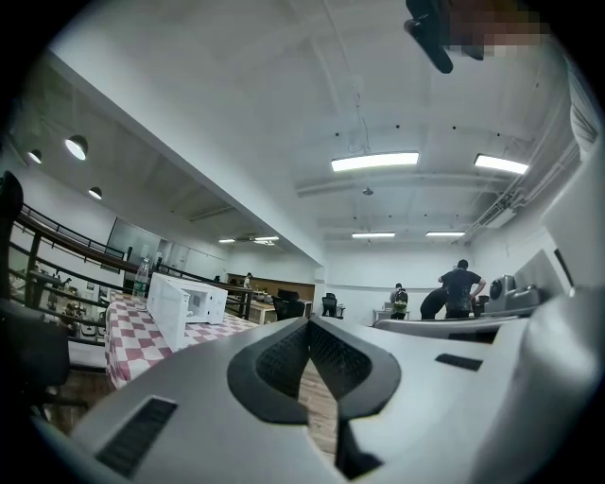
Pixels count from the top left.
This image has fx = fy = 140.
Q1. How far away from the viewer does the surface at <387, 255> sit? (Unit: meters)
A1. Roughly 4.64 m.

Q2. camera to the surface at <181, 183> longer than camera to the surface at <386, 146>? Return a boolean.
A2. true

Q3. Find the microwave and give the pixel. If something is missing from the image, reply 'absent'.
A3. <184, 305>

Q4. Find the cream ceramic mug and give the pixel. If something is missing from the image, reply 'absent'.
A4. absent

